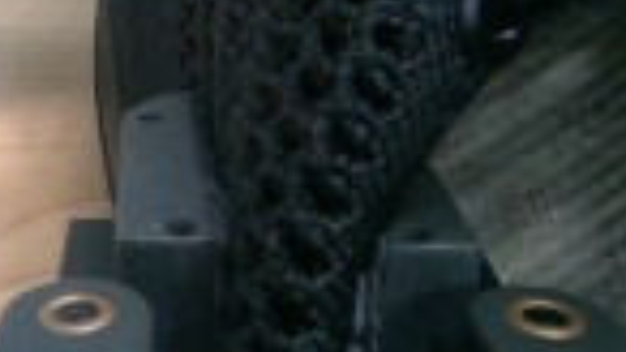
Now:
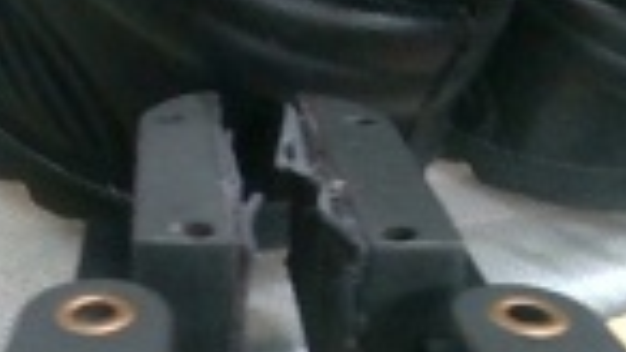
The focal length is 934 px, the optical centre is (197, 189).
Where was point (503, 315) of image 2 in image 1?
on the gripper
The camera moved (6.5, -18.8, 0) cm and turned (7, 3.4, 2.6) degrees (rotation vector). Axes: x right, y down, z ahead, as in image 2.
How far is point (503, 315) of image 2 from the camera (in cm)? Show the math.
Match in image 1: it moves with the camera, so can't triangulate
Estimated depth ≈ 7.7 cm
